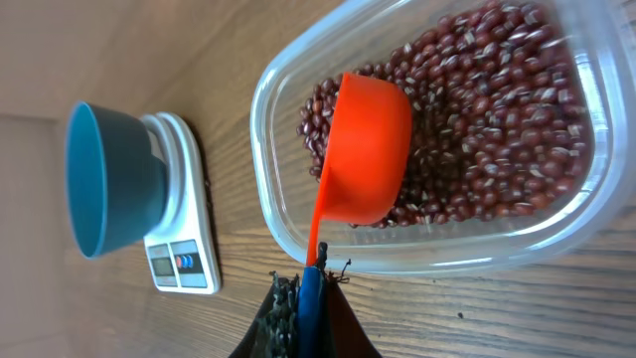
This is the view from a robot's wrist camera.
How far forward along the tool axis does the white scale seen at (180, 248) sit relative to the gripper's fingertips in cm? Return JSON.
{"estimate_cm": 23.3}

Relative move from jaws to the orange scoop in cm? Return JSON. Positive means right and up and forward.
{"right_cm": 2.0, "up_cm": 3.7, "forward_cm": 4.1}

Left/right offset of the white scale with respect to the end effector in cm? Return JSON. Use signs: + is right.
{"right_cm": -15.9}

